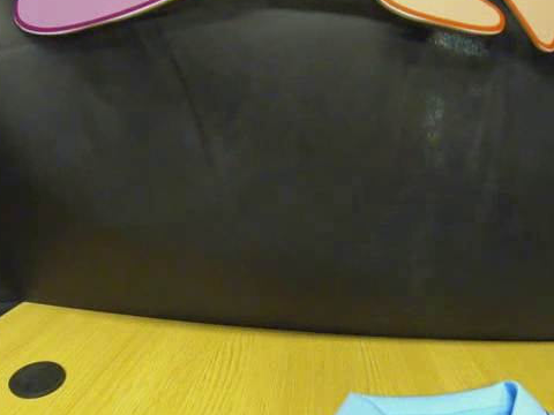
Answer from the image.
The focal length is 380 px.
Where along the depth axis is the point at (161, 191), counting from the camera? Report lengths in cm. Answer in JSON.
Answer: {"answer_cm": 30.9}
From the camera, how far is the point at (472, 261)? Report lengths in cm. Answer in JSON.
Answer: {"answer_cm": 29.5}
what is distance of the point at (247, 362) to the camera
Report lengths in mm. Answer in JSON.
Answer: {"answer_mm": 283}
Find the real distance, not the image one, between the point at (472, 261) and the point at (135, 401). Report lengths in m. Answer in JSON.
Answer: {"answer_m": 0.311}
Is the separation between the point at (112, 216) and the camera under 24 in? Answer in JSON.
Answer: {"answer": true}
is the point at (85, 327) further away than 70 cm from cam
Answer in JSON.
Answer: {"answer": false}
